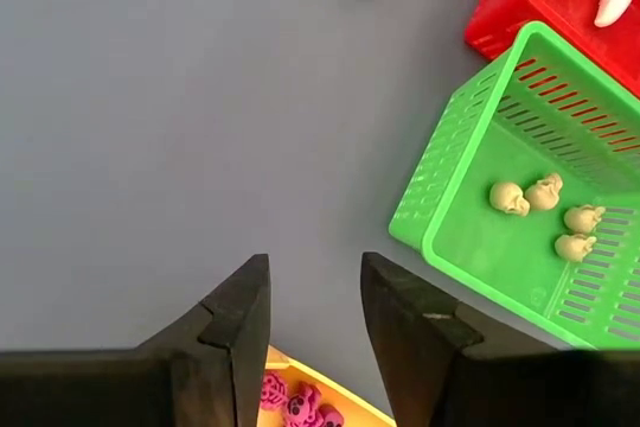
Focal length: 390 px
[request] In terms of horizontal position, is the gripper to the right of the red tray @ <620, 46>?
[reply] No.
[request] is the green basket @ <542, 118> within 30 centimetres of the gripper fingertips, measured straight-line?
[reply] Yes.
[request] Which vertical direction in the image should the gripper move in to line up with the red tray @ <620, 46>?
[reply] Up.
